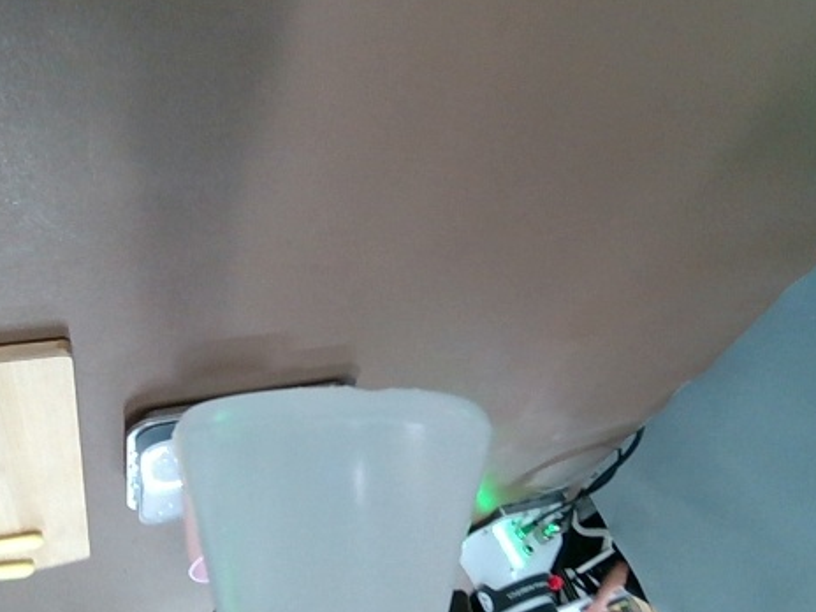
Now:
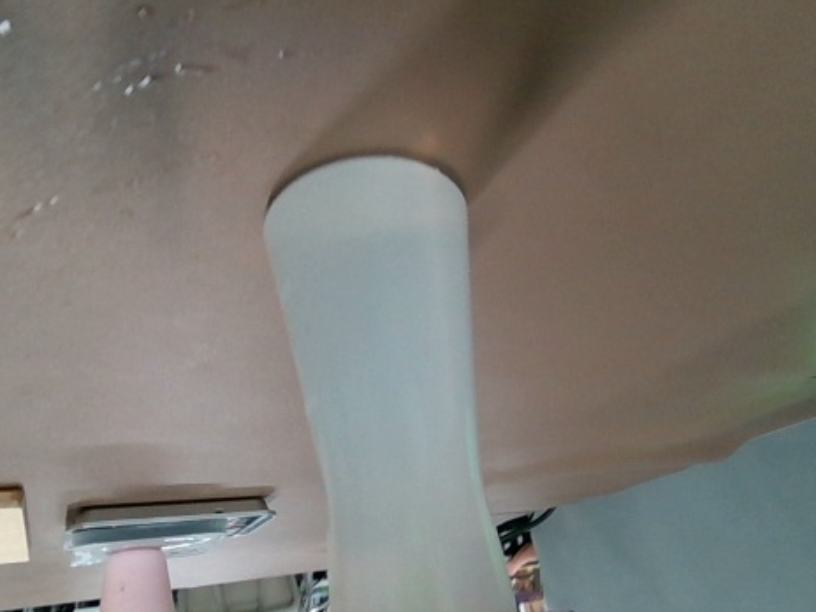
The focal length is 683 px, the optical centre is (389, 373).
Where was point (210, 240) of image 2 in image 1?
out of view
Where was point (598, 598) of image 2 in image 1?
[707, 582]
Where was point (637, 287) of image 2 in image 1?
out of view
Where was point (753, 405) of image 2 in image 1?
out of view
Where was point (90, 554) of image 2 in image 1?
[160, 488]
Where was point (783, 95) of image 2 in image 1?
out of view
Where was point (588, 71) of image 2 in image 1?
out of view
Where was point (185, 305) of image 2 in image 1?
out of view
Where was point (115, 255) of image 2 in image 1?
out of view
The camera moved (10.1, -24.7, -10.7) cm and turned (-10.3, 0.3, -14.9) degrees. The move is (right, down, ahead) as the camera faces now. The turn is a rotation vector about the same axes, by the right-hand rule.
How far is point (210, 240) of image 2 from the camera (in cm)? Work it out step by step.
In image 1: out of view, so can't triangulate
Depth by eye: about 24.4 cm
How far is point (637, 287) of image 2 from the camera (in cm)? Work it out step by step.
In image 1: out of view, so can't triangulate
Depth by eye: about 34.0 cm
